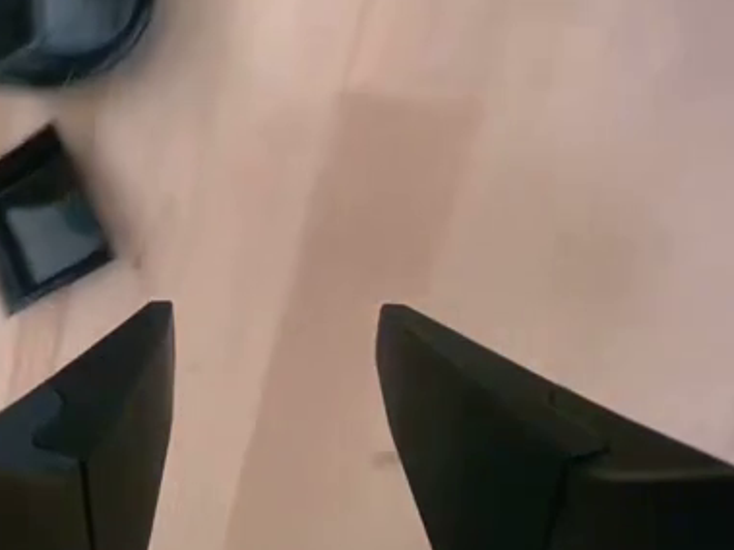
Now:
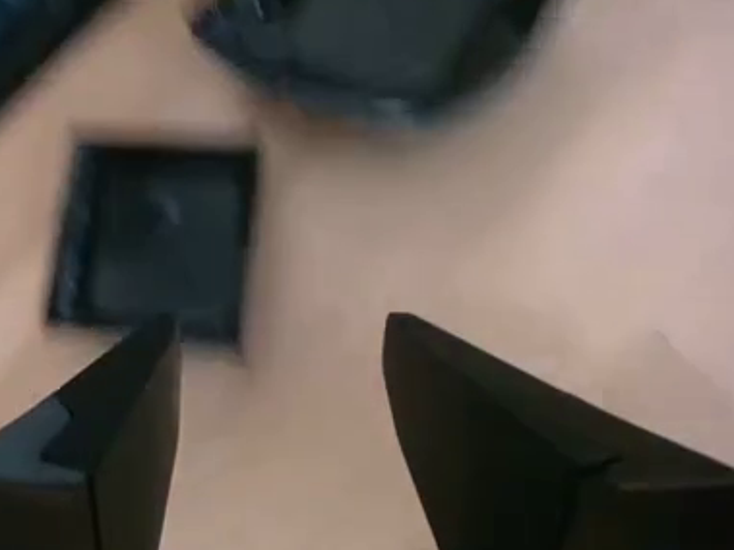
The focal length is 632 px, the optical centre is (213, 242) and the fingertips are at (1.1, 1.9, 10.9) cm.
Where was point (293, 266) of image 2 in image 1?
[124, 186]
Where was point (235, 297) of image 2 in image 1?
[99, 227]
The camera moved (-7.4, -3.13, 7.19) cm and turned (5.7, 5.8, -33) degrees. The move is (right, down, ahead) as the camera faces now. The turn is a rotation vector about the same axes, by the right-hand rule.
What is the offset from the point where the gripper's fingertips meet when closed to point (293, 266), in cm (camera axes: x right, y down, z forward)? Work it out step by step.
In image 1: (124, 186)
Lens distortion: small
Without the rotation = (124, 186) rotated by (-5.7, -5.8, 33) degrees = (90, 187)
Parallax in x = 90 − 293 = -203 px
Pixels from centre = 90 − 213 = -123 px
Depth = (focal length × move right − pixels from centre × move ahead) ÷ parallax = (632 × (-7.4) − (-123) × 7.19) ÷ (-203) = (-4676.8 − (-884.37)) ÷ (-203) = -3792.43 ÷ (-203) = 18.7 cm
Right of the camera = (x − centre x) × depth ÷ focal length = (293 − 213) × 18.7 ÷ 632 = 2.4 cm
Down from the camera = (y − centre y) × depth ÷ focal length = (266 − 242) × 18.7 ÷ 632 = 0.7 cm
Offset = (right, down, depth) − fingertips = (2.4, 0.7, 18.7) − (1.1, 1.9, 10.9) = (1.3, -1.2, 7.8) cm
Between the fingers? no
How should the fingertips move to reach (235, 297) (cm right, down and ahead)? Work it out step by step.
In image 1: (99, 227)
Lens distortion: small
Without the rotation = (99, 227) rotated by (-5.7, -5.8, 33) degrees = (45, 208)
Parallax in x = 45 − 235 = -190 px
Pixels from centre = 45 − 213 = -168 px
Depth = (focal length × move right − pixels from centre × move ahead) ÷ parallax = (632 × (-7.4) − (-168) × 7.19) ÷ (-190) = (-4676.8 − (-1207.92)) ÷ (-190) = -3468.88 ÷ (-190) = 18.3 cm
Right of the camera = (x − centre x) × depth ÷ focal length = (235 − 213) × 18.3 ÷ 632 = 0.6 cm
Down from the camera = (y − centre y) × depth ÷ focal length = (297 − 242) × 18.3 ÷ 632 = 1.6 cm
Offset = (right, down, depth) − fingertips = (0.6, 1.6, 18.3) − (1.1, 1.9, 10.9) = (-0.5, -0.3, 7.4) cm
Between the fingers? no
